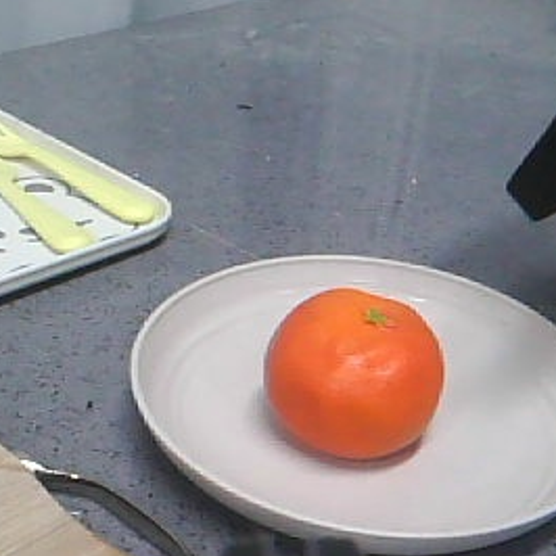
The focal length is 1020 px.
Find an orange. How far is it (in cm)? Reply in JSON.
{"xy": [354, 364], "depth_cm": 38.6}
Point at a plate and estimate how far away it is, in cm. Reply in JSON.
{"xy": [521, 437], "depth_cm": 43.4}
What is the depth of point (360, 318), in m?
0.398
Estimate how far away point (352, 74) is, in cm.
83.6
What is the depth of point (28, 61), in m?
0.790
